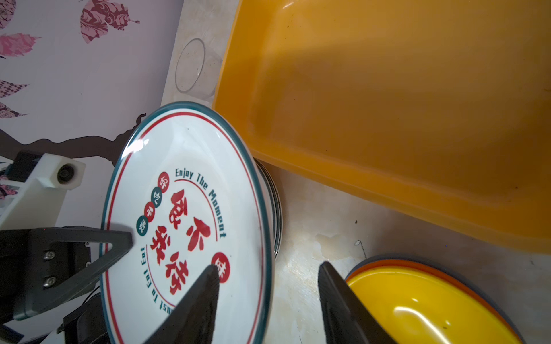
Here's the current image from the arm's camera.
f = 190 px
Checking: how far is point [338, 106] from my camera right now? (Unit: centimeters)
Around 24.0 cm
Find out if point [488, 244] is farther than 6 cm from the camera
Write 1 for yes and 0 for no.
1
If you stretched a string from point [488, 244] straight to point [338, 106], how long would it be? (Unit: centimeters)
Around 18.0 cm
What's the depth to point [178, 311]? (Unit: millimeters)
Around 65 mm
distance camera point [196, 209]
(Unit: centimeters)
Around 14.7 cm
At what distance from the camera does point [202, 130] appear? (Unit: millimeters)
Around 133 mm
